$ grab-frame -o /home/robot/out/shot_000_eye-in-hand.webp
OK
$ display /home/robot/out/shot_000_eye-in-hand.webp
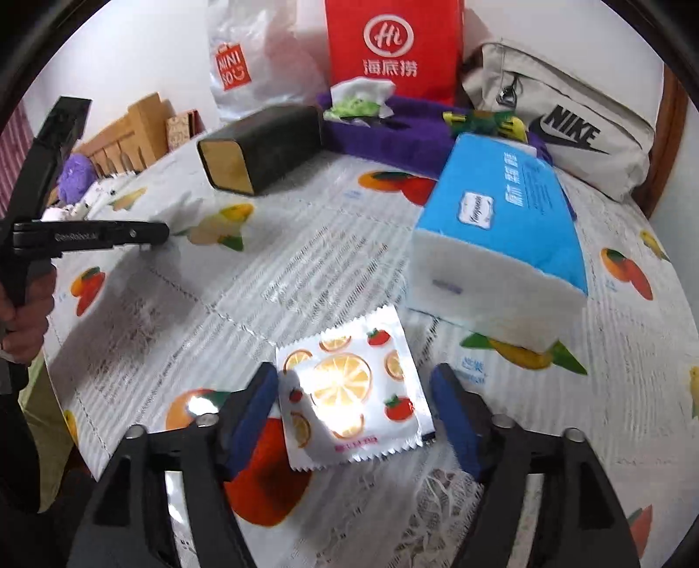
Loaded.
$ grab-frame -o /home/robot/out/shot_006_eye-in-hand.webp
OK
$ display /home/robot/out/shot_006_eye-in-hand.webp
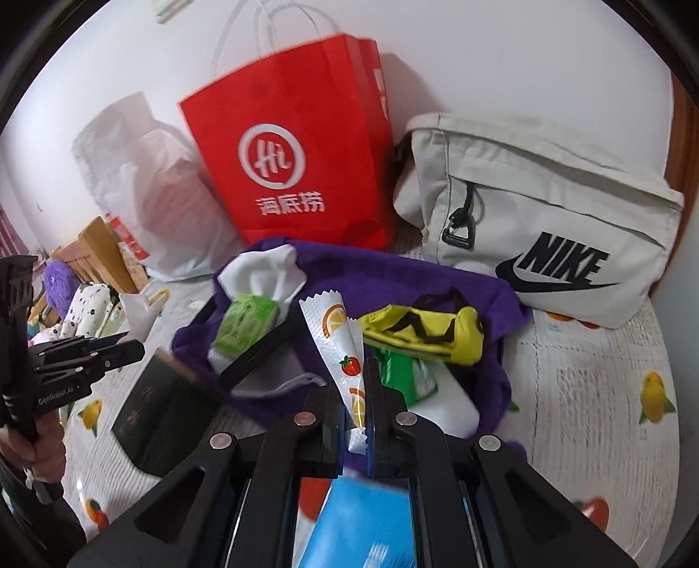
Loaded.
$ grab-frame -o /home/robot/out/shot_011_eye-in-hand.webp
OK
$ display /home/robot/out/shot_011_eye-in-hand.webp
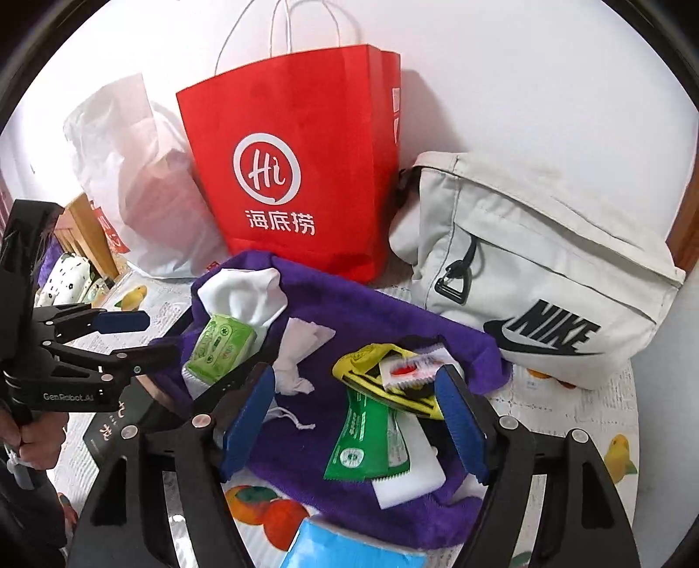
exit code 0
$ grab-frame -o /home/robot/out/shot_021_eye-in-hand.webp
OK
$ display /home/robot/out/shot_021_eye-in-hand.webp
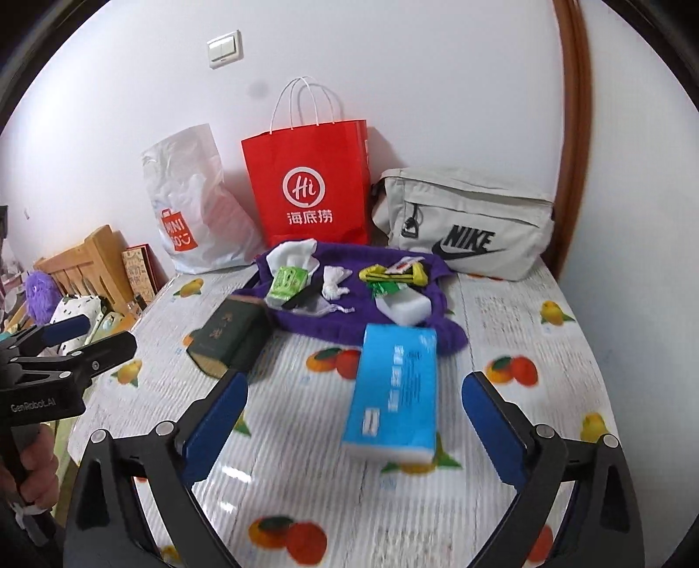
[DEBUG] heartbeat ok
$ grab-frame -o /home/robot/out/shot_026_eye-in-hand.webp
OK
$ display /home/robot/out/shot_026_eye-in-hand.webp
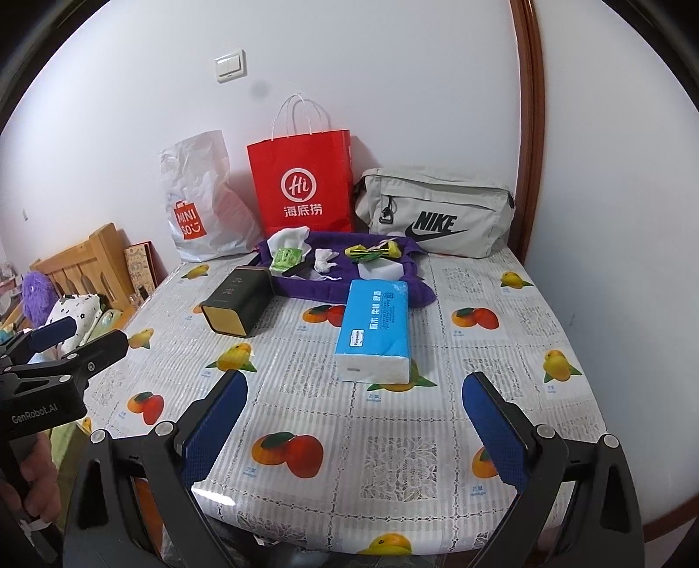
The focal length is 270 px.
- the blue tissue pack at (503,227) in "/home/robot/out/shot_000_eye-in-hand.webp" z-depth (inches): 4.0
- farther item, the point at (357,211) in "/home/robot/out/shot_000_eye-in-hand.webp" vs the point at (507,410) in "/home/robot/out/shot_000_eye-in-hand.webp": point at (357,211) in "/home/robot/out/shot_000_eye-in-hand.webp"
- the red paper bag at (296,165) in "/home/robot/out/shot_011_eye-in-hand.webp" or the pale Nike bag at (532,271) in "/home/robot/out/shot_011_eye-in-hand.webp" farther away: red paper bag
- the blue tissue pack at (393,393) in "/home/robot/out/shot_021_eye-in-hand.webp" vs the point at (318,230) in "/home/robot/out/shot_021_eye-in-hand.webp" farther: point at (318,230) in "/home/robot/out/shot_021_eye-in-hand.webp"
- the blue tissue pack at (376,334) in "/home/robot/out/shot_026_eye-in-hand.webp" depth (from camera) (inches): 12.7
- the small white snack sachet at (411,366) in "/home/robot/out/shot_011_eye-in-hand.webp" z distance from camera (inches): 8.4
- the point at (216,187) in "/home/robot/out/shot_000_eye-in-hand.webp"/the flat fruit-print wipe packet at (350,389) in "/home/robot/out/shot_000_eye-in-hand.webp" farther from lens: point at (216,187) in "/home/robot/out/shot_000_eye-in-hand.webp"
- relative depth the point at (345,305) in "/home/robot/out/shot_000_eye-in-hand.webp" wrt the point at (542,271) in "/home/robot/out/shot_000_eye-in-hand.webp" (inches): 2.3
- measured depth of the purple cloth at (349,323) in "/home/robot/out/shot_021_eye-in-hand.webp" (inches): 14.4
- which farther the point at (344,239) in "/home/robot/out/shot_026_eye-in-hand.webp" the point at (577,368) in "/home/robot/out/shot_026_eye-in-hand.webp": point at (344,239) in "/home/robot/out/shot_026_eye-in-hand.webp"
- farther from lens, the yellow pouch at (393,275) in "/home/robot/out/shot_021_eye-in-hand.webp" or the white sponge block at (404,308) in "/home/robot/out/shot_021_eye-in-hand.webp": yellow pouch
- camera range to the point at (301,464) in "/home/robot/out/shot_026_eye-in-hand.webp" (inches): 9.7
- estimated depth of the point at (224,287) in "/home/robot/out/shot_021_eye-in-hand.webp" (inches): 20.4
